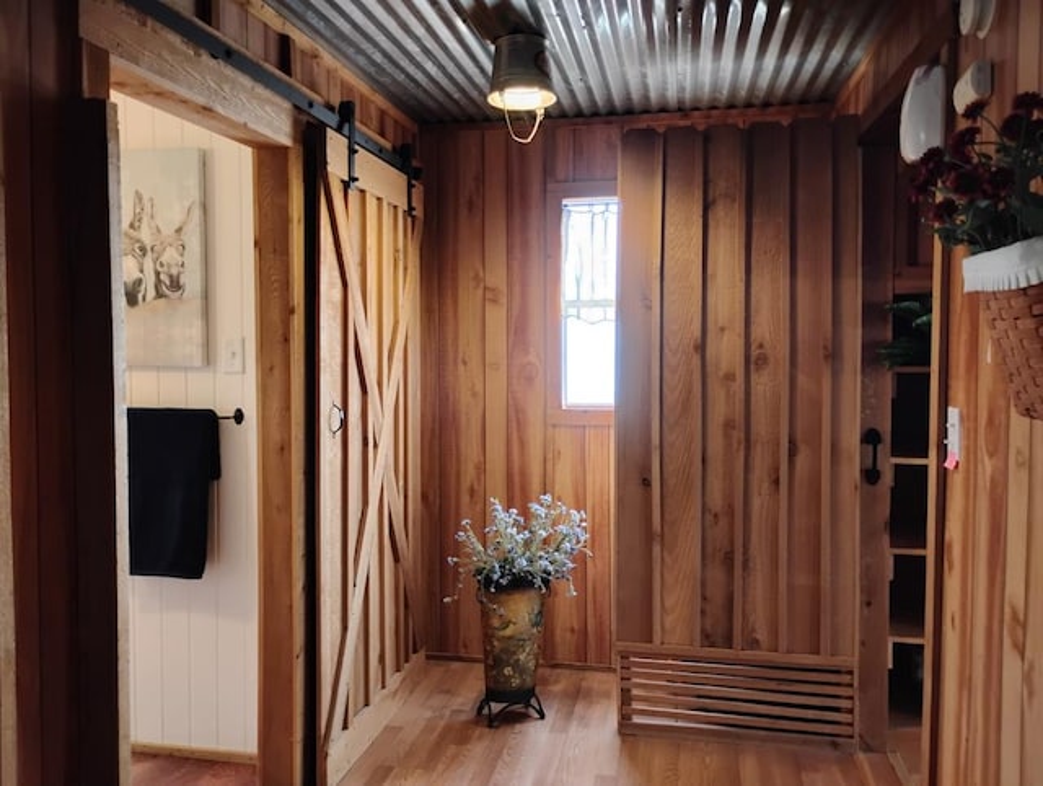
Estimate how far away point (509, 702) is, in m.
3.254
